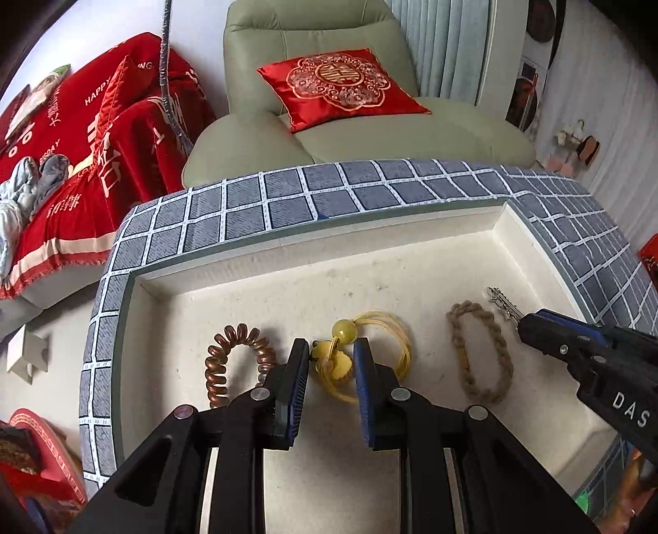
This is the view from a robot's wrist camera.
The scene depth at point <325, 351> is 12.9 cm.
From the viewpoint of this photo, point <285, 475> is 9.4 cm away.
From where the picture was taken, point <453, 123> is about 56.8 cm away.
Behind point <125, 328>, at a greater camera distance, sits point <541, 287>, by 3.6 cm.
Point <259, 279> lies at roughly 16.0 cm from the camera.
